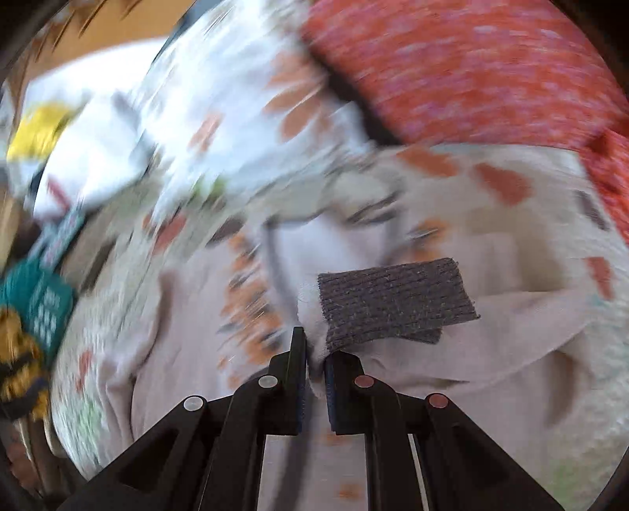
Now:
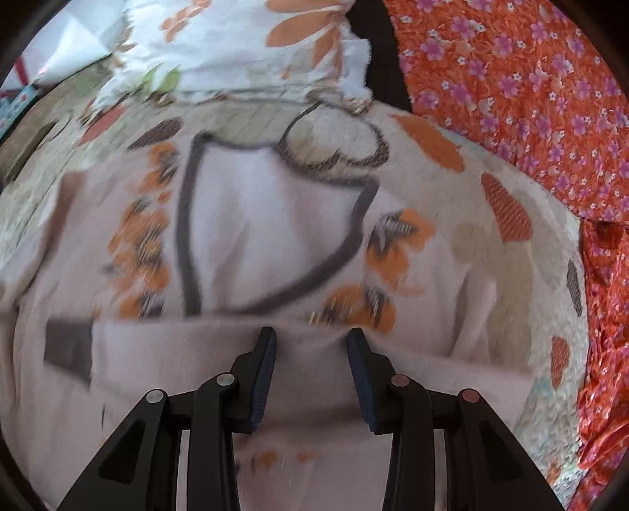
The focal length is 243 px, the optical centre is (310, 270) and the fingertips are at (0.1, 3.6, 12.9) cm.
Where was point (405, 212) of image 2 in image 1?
[428, 220]
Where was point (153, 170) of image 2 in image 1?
[238, 255]
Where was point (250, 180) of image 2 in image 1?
[314, 240]
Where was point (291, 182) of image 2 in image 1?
[341, 233]
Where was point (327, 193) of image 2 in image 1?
[368, 232]
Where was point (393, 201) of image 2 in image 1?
[416, 217]
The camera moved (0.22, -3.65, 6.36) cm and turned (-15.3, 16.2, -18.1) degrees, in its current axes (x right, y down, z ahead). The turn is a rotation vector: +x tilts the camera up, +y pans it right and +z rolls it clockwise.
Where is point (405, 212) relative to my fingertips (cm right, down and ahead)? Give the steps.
Match in image 1: (428, 220)
Lens distortion: too large to triangulate
Depth by eye ≈ 16.0 cm
Right of the camera ≈ 6.8 cm
Down from the camera ≈ -4.1 cm
Offset = (right, down, depth) − fingertips = (6.8, -4.1, 16.0) − (0.1, 3.6, 12.9) = (6.7, -7.7, 3.1) cm
Between the fingers? no
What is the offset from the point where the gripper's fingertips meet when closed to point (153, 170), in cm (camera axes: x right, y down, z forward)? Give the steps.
Match in image 1: (238, 255)
Lens distortion: too large to triangulate
Depth by eye ≈ 17.0 cm
Right of the camera ≈ -14.1 cm
Down from the camera ≈ -8.9 cm
Offset = (right, down, depth) − fingertips = (-14.1, -8.9, 17.0) − (0.1, 3.6, 12.9) = (-14.2, -12.5, 4.1) cm
Between the fingers? no
